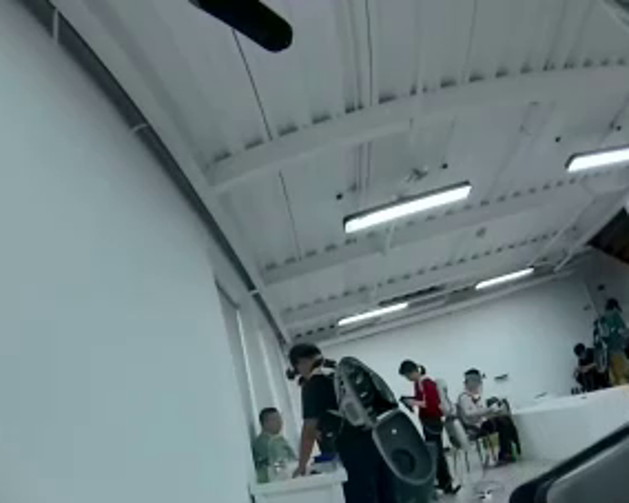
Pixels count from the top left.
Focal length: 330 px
- Pixel 198,244 or pixel 266,242: which one is farther away from the camera?
- Pixel 266,242.
- Report the depth value at pixel 260,322.
- About 4.69 m.
- Is pixel 266,448 or pixel 196,118 the nearer one?
- Pixel 196,118.
